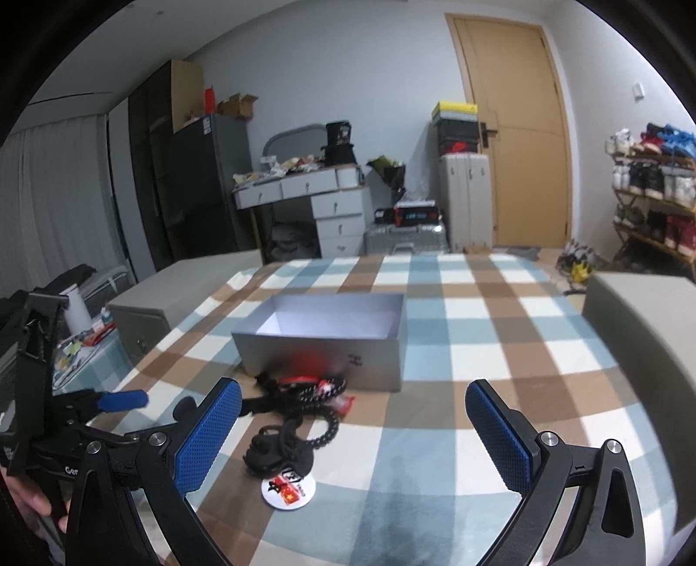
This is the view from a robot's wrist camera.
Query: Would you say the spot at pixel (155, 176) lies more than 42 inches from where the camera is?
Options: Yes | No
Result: Yes
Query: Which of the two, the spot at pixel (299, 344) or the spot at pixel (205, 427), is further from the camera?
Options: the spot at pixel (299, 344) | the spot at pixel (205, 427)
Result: the spot at pixel (299, 344)
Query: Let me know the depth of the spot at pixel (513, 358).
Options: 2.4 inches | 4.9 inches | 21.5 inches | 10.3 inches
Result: 10.3 inches
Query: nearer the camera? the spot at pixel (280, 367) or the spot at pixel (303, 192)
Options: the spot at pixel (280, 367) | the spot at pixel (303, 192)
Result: the spot at pixel (280, 367)
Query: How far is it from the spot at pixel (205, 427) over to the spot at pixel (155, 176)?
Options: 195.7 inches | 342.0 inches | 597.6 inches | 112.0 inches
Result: 112.0 inches
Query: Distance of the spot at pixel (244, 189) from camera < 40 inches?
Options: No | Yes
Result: No
